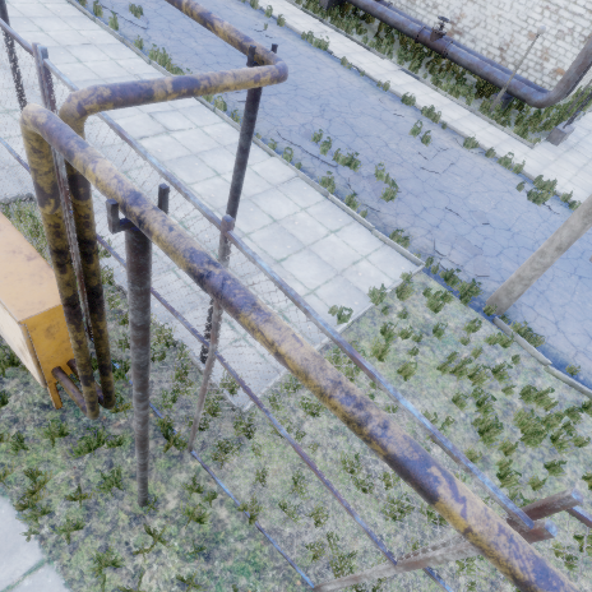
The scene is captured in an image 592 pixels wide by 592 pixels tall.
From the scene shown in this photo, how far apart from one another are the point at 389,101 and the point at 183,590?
1757cm

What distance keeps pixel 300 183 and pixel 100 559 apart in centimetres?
952

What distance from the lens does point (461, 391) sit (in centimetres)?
780

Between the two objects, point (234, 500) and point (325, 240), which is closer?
point (234, 500)

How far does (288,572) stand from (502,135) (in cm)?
1907

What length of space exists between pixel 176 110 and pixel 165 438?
982 cm

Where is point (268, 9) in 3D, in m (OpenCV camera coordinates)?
(-1.30, -12.83, 20.04)

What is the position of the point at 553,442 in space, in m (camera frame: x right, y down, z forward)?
(4.79, 2.76, 7.53)

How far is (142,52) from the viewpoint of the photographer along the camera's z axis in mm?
13590

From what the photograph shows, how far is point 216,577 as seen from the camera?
15.0 feet

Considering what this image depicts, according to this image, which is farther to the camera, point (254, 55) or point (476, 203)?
point (476, 203)

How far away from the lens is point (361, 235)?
1043 cm

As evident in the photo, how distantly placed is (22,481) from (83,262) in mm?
3564

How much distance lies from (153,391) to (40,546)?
236 cm

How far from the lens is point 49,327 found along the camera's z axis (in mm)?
4290

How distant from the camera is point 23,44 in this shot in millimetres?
3688

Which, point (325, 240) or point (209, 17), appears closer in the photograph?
point (209, 17)

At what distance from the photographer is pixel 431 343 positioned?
8.47m

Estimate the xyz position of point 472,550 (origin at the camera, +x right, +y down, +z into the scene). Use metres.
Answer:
(1.02, 1.48, 2.25)

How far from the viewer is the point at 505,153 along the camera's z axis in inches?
674

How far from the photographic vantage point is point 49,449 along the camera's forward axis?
16.5 feet

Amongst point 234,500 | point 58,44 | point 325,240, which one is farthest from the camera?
point 58,44

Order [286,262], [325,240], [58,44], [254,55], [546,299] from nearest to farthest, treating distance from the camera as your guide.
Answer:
1. [254,55]
2. [286,262]
3. [325,240]
4. [546,299]
5. [58,44]
